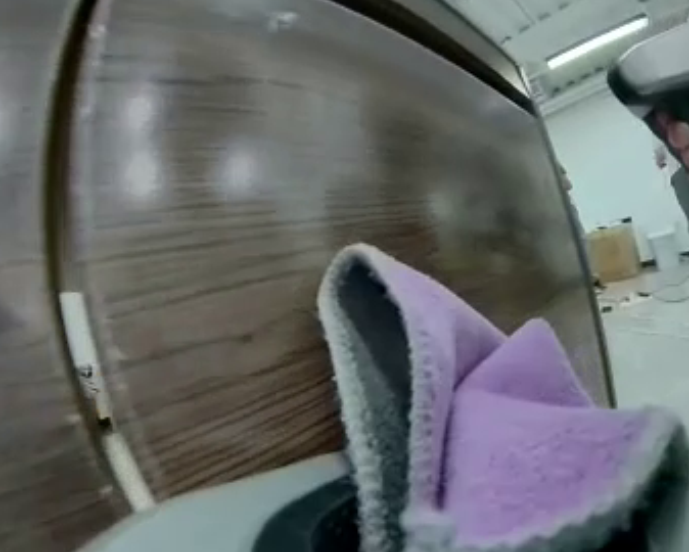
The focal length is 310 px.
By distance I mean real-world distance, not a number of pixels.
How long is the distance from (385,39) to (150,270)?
0.169 metres

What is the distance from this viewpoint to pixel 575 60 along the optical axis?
2.840 meters

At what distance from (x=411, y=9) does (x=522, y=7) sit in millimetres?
3567

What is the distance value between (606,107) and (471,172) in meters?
4.982

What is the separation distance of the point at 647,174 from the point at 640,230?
2.520 ft

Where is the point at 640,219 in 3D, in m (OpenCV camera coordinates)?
(3.813, -0.814, 2.835)

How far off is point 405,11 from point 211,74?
0.486 ft

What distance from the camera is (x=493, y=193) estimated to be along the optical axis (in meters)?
0.178

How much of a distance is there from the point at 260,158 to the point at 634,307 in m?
2.454

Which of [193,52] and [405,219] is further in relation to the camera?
[405,219]

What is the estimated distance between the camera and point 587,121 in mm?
3219

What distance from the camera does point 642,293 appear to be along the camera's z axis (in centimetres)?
169.5

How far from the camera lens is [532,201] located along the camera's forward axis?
21.3 cm

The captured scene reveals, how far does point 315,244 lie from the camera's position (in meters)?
0.105

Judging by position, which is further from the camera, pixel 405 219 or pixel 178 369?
pixel 405 219

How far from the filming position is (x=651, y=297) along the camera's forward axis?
1.537 meters

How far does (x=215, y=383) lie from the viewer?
79mm

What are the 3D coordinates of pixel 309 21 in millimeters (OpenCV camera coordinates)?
(-23, -119, 127)

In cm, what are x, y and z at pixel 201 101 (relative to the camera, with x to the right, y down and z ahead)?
(-4.8, -5.5, 9.4)

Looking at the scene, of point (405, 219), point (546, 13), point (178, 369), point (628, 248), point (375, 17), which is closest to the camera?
point (178, 369)

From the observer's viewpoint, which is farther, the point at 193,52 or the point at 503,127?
the point at 503,127

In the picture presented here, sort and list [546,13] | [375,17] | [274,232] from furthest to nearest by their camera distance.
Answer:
1. [546,13]
2. [375,17]
3. [274,232]

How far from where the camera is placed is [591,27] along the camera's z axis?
86.13 inches
